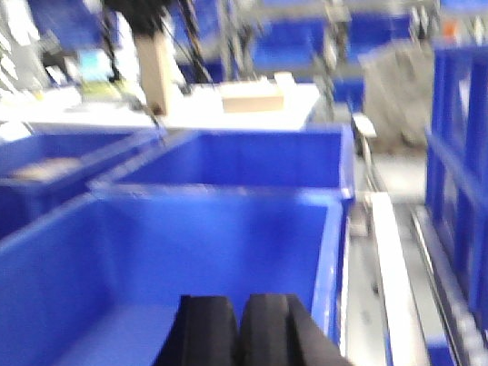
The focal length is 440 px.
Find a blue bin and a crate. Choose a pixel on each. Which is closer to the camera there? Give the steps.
Blue bin: pixel (60, 315), depth ≈ 50.3 cm
Crate: pixel (476, 153), depth ≈ 56.3 cm
Depths: 50.3 < 56.3
Closer: blue bin
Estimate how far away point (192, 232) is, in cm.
55.9
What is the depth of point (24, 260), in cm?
44.9
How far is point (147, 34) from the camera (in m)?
1.498
